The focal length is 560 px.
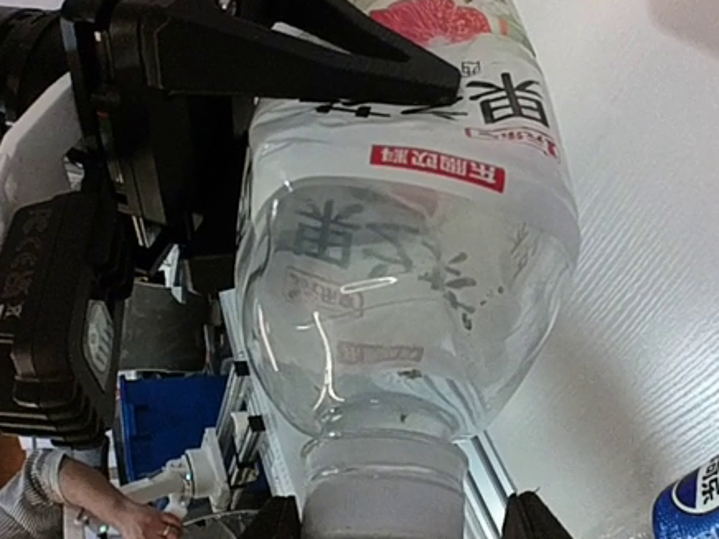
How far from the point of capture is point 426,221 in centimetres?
11.0

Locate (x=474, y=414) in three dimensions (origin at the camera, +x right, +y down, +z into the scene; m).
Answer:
(0.024, 0.031, 0.117)

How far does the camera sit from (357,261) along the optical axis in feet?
0.367

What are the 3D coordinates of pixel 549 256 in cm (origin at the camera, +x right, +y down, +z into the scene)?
(4.0, -0.3, 11.3)

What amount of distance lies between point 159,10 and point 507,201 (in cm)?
9.0

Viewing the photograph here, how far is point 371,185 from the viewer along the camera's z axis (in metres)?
0.110

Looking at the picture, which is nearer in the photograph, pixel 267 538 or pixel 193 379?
pixel 267 538

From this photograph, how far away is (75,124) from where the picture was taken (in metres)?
0.143

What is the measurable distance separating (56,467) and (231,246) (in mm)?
1013

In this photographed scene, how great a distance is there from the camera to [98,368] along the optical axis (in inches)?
4.35

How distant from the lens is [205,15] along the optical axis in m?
0.120

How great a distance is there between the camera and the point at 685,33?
0.255 meters

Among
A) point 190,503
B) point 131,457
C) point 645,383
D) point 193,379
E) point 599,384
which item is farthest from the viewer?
point 193,379

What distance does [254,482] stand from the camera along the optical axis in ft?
3.500

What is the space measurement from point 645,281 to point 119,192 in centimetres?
27.3

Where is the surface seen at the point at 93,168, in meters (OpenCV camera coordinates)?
(-0.078, -0.028, 0.151)

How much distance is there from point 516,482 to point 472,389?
0.322 m

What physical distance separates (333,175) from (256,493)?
43.18 inches

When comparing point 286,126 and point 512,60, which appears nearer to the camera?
point 286,126

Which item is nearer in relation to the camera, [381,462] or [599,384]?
[381,462]

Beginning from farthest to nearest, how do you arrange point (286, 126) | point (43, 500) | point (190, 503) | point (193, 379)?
point (193, 379) → point (190, 503) → point (43, 500) → point (286, 126)

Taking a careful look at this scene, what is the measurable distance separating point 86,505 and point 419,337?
3.331 feet

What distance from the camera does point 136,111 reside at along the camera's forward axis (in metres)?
0.135
